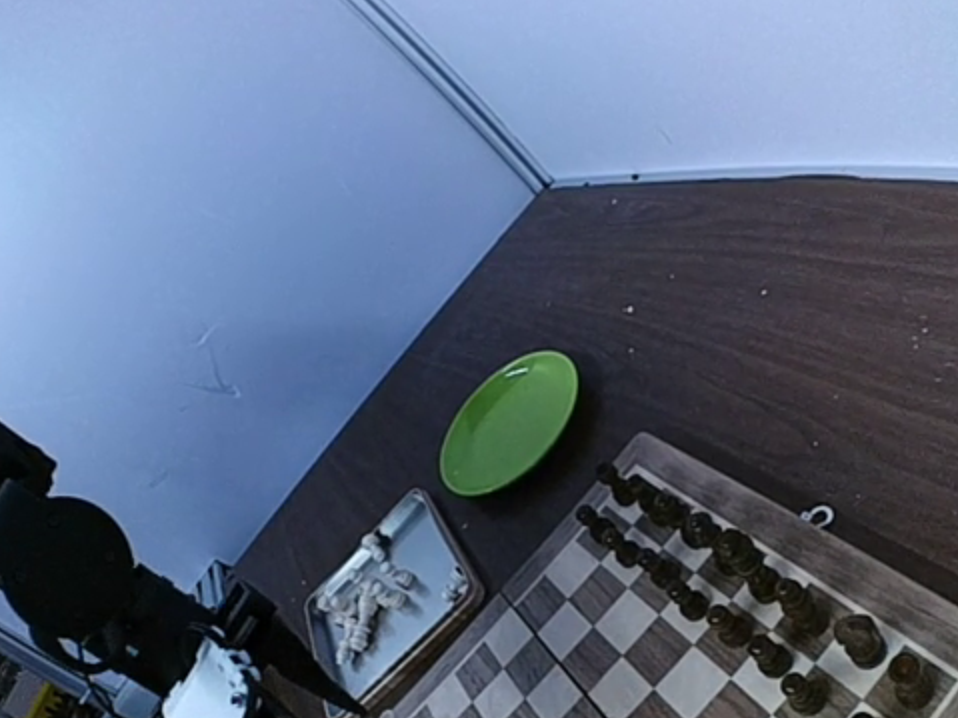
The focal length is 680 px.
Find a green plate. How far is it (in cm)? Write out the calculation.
Position in the image: (515, 417)
Edge pixels: (448, 486), (571, 362)
Apparent span = sqrt((571 - 448)^2 + (486 - 362)^2) = 175 px
Real span ≈ 14.9 cm
Depth = focal length * real span / apparent span = 680 * 14.9 / 175 = 57.9 cm
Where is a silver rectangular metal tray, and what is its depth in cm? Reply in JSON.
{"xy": [413, 631], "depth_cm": 52.3}
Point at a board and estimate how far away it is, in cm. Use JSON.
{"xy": [581, 697], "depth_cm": 34.3}
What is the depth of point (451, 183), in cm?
92.3
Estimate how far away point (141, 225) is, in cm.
77.3
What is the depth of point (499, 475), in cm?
56.1
